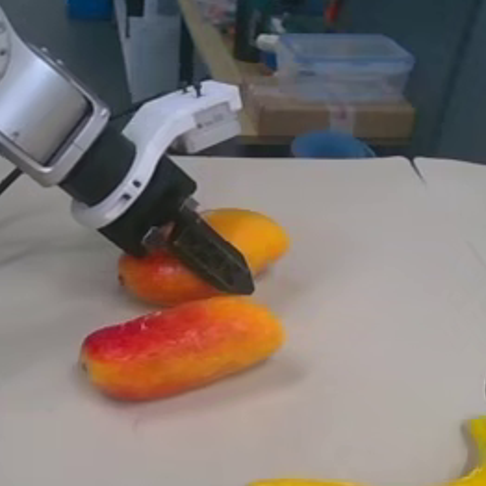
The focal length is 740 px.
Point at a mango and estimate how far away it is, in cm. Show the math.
Pixel: (184, 347)
Opposite edges: (87, 377), (274, 318)
Apparent size = √((274 − 87)² + (377 − 318)²) = 196 px
Actual size ≈ 10.9 cm
Depth = focal length × actual size / apparent size = 740 × 10.9 / 196 = 41.2 cm
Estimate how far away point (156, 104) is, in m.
0.430
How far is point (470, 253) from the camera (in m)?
0.563
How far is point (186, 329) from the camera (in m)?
0.394
